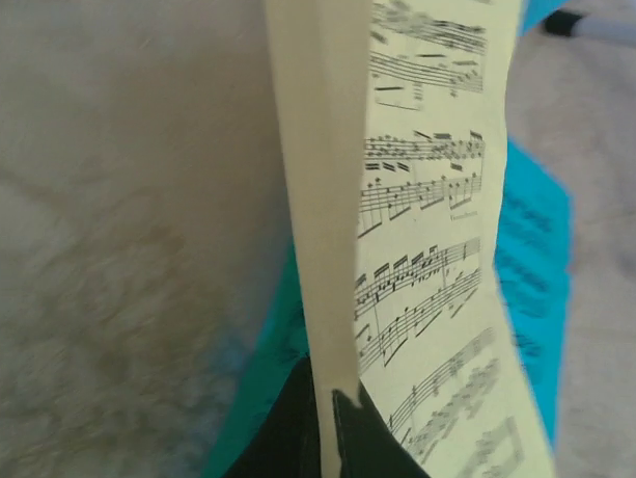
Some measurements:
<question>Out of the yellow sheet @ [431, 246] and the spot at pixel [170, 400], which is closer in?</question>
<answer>That's the spot at pixel [170, 400].</answer>
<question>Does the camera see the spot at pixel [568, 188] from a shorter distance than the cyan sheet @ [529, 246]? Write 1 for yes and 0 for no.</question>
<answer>0</answer>
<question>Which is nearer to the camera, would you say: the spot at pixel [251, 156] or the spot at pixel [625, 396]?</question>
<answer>Pretty sure it's the spot at pixel [251, 156].</answer>
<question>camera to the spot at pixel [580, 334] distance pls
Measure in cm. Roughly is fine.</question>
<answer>Close to 27 centimetres.</answer>
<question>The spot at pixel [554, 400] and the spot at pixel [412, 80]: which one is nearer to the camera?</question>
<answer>Pretty sure it's the spot at pixel [412, 80].</answer>
